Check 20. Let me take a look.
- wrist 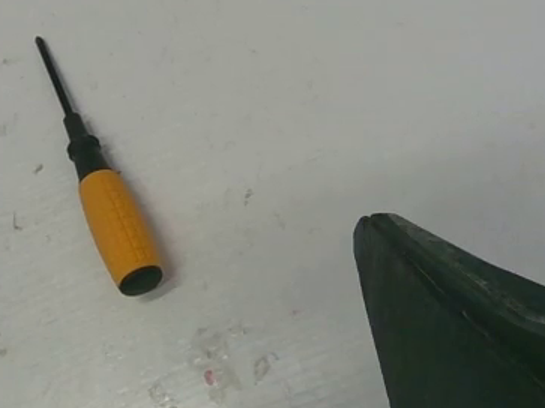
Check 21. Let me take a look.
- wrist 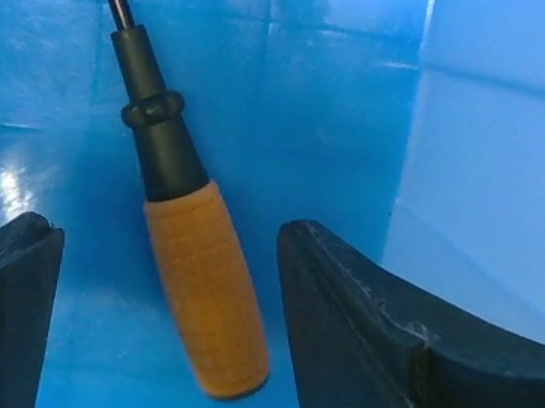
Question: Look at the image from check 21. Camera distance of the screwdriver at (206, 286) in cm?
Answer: Approximately 15.7 cm

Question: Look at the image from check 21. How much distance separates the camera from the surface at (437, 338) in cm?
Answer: Approximately 8.1 cm

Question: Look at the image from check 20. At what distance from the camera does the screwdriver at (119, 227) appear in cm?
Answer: Approximately 26.0 cm

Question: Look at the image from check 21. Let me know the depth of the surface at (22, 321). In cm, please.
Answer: Approximately 11.3 cm

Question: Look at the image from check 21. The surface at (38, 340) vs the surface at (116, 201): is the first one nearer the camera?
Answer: Yes

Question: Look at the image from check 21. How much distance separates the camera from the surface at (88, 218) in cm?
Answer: Approximately 16.8 cm

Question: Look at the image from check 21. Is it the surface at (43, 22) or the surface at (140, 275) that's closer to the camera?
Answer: The surface at (43, 22)

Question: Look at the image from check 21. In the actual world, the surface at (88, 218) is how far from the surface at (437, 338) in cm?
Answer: Approximately 11.1 cm

